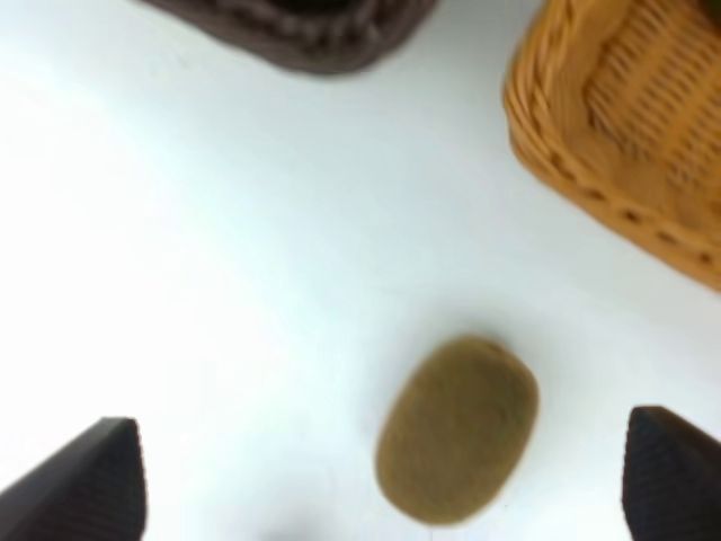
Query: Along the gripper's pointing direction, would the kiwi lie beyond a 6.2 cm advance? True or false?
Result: True
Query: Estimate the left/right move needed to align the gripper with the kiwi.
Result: Right: 3.6 cm
